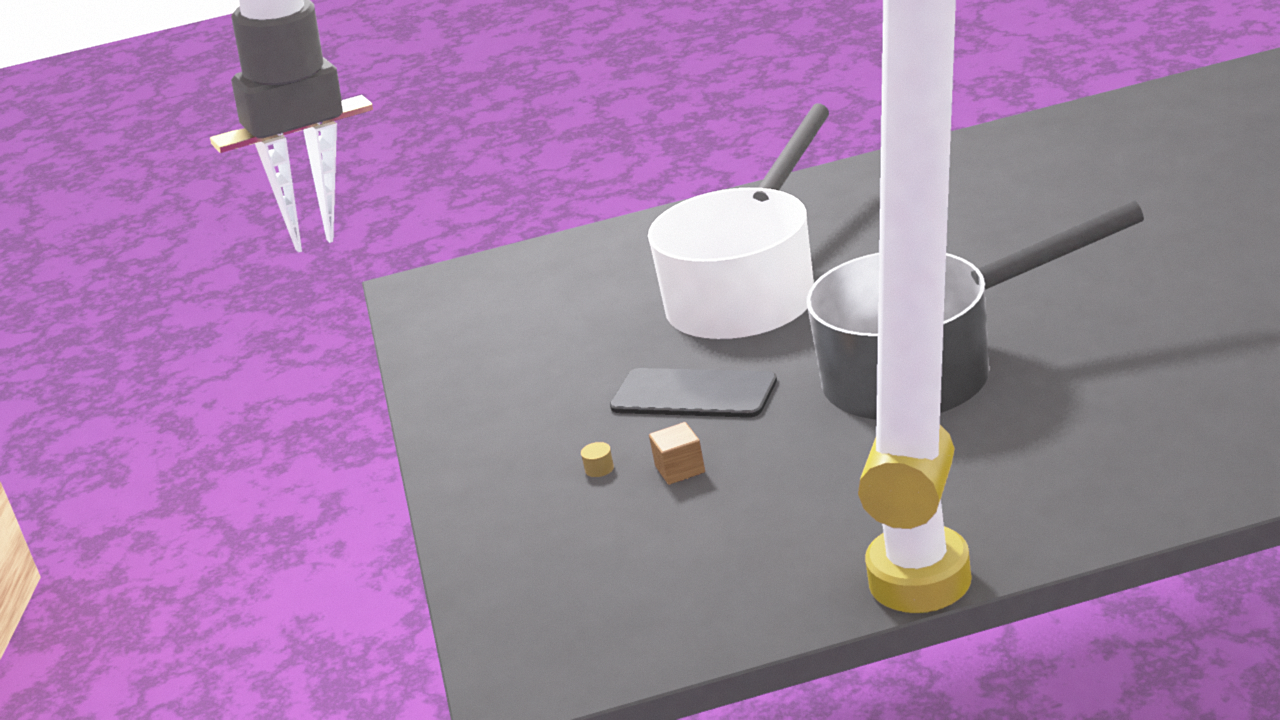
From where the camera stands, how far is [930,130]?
4.104 feet

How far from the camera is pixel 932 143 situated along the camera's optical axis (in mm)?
1257

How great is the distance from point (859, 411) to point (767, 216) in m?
0.351

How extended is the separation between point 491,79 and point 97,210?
1.125 m

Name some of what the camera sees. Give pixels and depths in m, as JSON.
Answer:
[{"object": "pot", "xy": [732, 231], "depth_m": 2.018}, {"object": "phone", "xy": [694, 392], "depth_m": 1.802}]

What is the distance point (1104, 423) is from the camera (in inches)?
64.73

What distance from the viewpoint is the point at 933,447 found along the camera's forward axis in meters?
1.401

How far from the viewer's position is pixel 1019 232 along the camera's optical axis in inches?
78.57

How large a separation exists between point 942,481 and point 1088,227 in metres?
0.440

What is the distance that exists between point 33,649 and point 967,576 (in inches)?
79.96

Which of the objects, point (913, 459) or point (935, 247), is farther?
point (913, 459)

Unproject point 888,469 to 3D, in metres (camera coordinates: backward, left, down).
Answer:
(-1.395, -0.193, 0.085)

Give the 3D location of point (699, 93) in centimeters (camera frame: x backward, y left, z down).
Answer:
(-465.7, -15.4, -69.0)

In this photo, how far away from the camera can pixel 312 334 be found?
3.841 m

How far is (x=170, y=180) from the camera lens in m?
4.775

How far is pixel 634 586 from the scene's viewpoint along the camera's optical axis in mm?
1554

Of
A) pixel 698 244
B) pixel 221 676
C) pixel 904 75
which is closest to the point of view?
pixel 904 75

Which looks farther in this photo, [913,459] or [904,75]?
[913,459]
